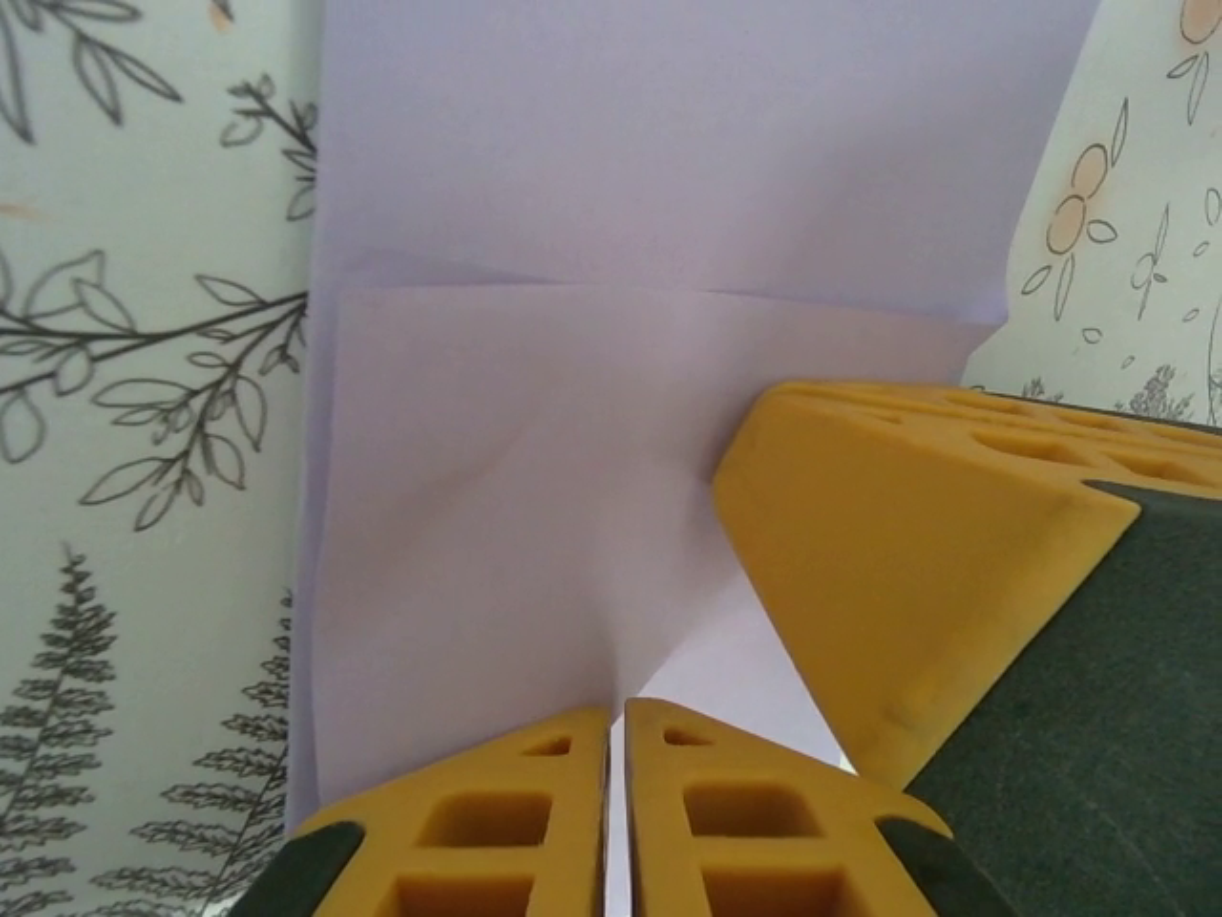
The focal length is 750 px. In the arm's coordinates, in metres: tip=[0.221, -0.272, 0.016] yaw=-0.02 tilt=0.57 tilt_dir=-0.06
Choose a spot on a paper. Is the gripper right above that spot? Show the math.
Paper: pixel (524, 553)
Going straight down, the gripper lands at: (587, 702)
Gap right in the picture ≈ -0.008 m
Gap up in the picture ≈ 0.027 m
Picture right, in the arm's axes = (cos(yaw), sin(yaw)) = (cos(-0.02), sin(-0.02)) = (1.000, -0.020)
Picture up, in the arm's axes = (-sin(yaw), cos(yaw)) = (0.020, 1.000)
Move = gap right · picture right + gap up · picture up = -0.008 · (1.000, -0.020) + 0.027 · (0.020, 1.000) = (-0.007, 0.027) m
Target = tip + move = (0.221, -0.272) + (-0.007, 0.027) = (0.214, -0.245) m
Distance to move = √((-0.007)² + 0.027²) = 0.028 m
Lined up (within 0.02 m)? 0.028 ≥ 0.02, so no
